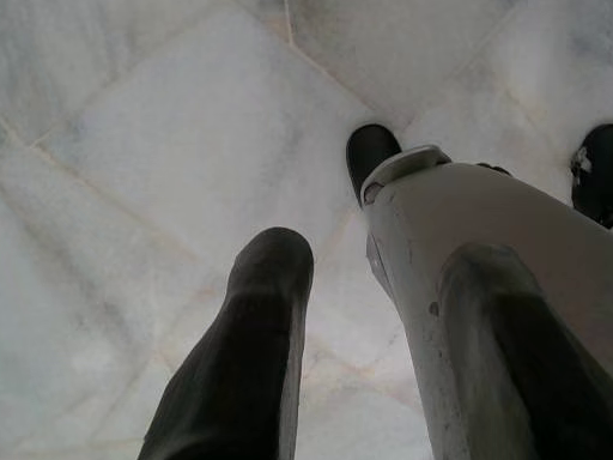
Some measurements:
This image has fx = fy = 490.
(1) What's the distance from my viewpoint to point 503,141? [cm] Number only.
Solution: 59.1
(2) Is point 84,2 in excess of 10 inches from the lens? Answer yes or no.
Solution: yes
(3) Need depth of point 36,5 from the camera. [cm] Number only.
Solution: 59.0
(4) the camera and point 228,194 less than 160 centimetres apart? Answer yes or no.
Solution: yes
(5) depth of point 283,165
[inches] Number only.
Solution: 24.2
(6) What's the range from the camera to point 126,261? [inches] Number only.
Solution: 25.8
